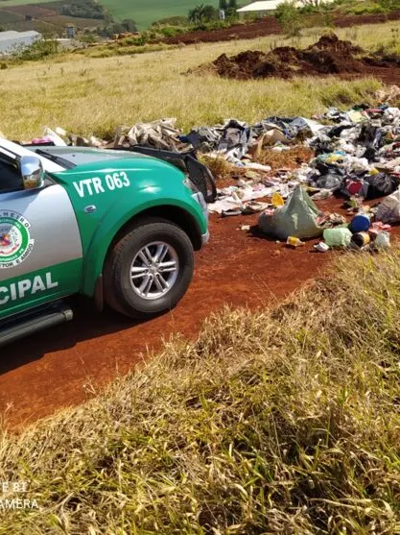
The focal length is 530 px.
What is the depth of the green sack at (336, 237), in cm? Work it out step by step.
Edges: (322, 235), (352, 235)
Physical size ~ 33.3 cm
Size in pixels = 352 - 322 = 30 px
Depth = focal length * physical size / size in pixels = 530 * 33.3 / 30 = 588.3 cm
